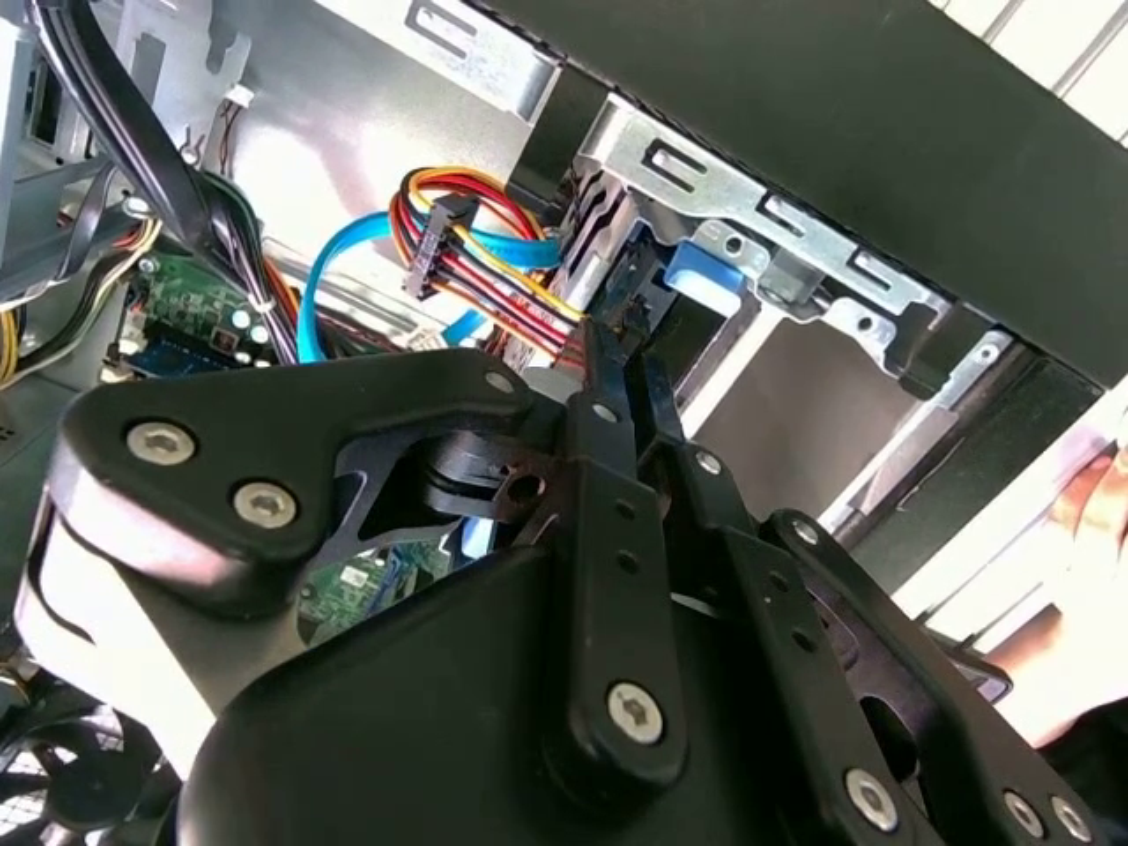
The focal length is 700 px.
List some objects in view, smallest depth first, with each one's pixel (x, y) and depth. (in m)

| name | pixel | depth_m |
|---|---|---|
| blue plastic latch | [693, 272] | 0.146 |
| black cable connector | [448, 212] | 0.153 |
| black cable bundle | [208, 217] | 0.200 |
| black cable bundle | [94, 207] | 0.218 |
| black cable bundle | [103, 268] | 0.290 |
| green circuit board | [182, 295] | 0.304 |
| black cooling fan | [74, 771] | 0.321 |
| green circuit board | [337, 598] | 0.392 |

